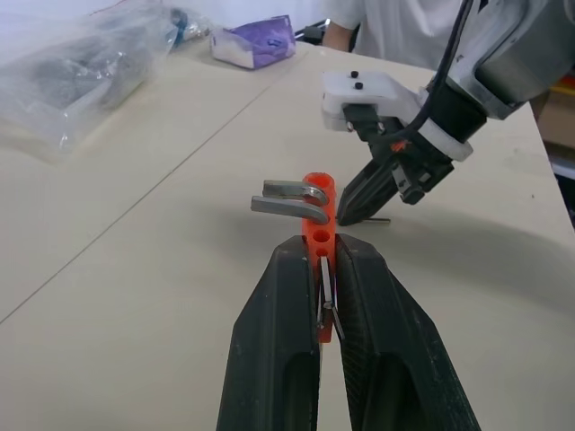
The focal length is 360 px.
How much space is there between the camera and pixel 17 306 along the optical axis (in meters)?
0.219

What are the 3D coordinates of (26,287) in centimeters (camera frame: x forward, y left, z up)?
(22.9, 17.2, -4.6)

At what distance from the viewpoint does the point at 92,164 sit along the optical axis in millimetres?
334

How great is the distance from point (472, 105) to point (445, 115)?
0.017m

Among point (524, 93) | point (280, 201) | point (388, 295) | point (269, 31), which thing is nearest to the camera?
point (388, 295)

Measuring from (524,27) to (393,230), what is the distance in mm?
163

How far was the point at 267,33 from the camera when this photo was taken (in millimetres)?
544

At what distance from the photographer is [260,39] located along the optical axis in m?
0.533

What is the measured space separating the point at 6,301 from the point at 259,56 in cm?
44.7

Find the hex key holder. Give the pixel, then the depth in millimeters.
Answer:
(318, 236), 94 millimeters

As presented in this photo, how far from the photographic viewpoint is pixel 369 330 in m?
0.062

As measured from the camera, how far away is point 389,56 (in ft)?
2.806

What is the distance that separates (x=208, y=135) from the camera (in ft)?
1.278

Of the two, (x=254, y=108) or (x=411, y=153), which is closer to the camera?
(x=411, y=153)

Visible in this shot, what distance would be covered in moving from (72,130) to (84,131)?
0.017 meters

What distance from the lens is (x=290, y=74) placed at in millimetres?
544

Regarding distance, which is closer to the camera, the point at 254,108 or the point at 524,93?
the point at 524,93

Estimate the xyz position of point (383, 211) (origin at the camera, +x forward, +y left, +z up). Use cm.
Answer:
(31.5, -8.5, 0.5)
